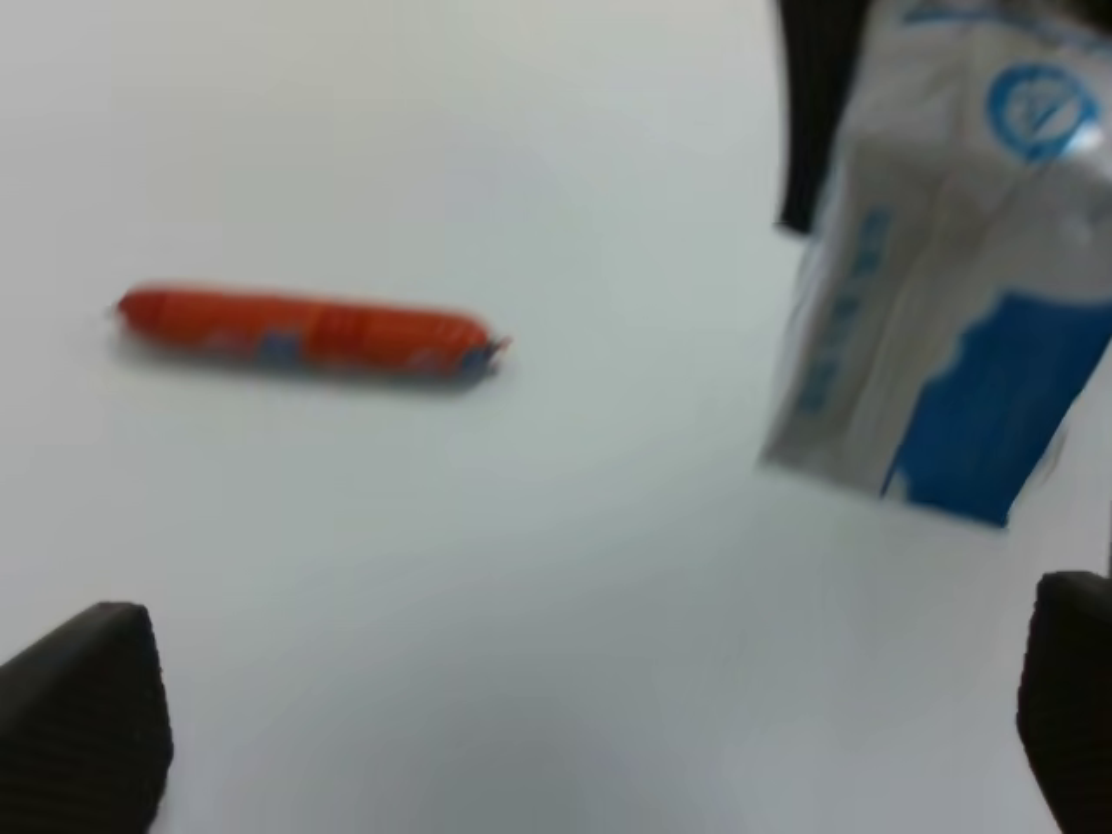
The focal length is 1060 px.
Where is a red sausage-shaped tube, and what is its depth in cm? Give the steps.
Pixel: (304, 336)
Endpoints: (116, 313), (500, 351)
Span in the image = √((500 - 116)² + (351 - 313)²) = 386 px
Physical span ≈ 16.6 cm
Depth = focal length × physical span / span in the image = 1060 × 16.6 / 386 = 45.6 cm
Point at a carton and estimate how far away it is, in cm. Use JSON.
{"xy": [947, 313], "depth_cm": 15.4}
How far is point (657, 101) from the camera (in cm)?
50.7
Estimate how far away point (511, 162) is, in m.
0.496
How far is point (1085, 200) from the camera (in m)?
0.137
